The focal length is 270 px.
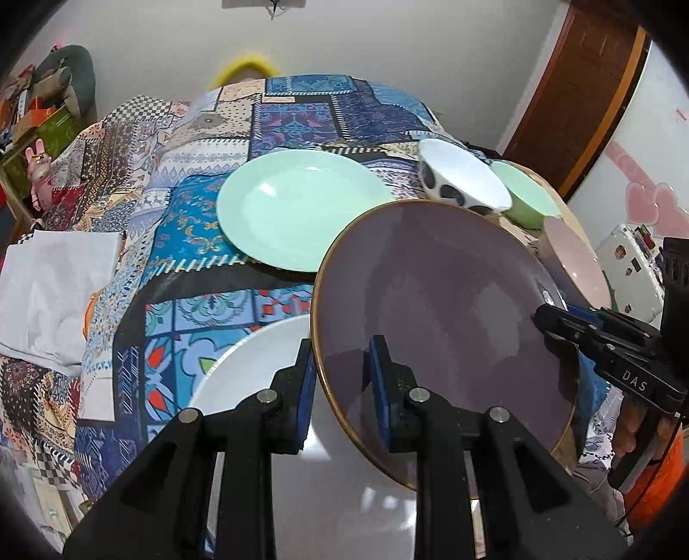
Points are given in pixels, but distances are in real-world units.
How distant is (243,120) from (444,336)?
24.47 inches

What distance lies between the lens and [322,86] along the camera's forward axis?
1.975 feet

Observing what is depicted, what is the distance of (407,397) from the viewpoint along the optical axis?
0.075 metres

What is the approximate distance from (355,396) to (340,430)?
6.6 centimetres

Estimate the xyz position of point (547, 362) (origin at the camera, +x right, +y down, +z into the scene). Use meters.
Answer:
(0.144, 0.060, 0.141)

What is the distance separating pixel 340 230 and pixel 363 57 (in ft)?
4.821

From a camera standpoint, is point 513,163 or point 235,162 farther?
point 513,163

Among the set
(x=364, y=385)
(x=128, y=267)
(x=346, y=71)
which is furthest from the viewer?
(x=346, y=71)

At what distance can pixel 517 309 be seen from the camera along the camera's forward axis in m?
0.163

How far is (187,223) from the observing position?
226 mm

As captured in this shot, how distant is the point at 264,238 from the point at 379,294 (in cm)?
13.6

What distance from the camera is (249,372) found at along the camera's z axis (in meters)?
0.154

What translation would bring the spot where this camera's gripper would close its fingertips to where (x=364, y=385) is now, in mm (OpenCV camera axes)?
(8, 12, -22)

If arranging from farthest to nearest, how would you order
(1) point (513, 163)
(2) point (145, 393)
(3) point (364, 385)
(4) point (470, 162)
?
(1) point (513, 163)
(4) point (470, 162)
(2) point (145, 393)
(3) point (364, 385)

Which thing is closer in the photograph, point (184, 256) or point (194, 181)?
point (184, 256)

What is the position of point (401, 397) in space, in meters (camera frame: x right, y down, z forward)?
(0.018, 0.038, 0.077)

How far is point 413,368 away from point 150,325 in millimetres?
192

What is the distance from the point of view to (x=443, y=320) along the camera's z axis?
14.5cm

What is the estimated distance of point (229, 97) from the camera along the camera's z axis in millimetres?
546

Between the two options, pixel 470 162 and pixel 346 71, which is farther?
pixel 346 71

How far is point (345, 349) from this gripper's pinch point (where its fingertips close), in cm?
1.5

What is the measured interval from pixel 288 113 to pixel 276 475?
0.682 metres

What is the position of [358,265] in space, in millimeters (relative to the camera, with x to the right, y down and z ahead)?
(7, -7, 140)

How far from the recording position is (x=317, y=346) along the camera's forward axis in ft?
0.359

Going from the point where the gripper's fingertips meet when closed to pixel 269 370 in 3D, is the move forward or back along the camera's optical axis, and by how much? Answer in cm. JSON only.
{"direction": "forward", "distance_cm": 2.9}

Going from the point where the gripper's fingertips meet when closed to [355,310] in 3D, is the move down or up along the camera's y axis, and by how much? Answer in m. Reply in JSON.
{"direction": "up", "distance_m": 0.019}

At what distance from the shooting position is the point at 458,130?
1.722m
